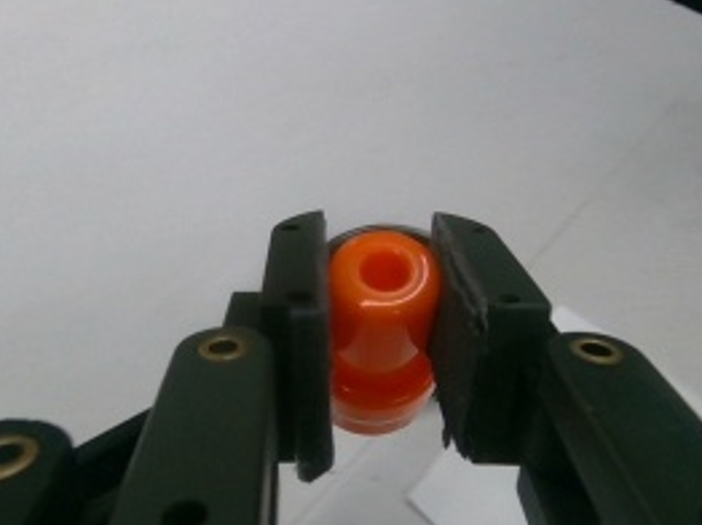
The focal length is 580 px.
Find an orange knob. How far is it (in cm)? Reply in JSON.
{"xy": [381, 266], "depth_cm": 10.6}
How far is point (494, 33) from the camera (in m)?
0.358
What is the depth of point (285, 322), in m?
0.081
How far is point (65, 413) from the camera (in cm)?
16.9
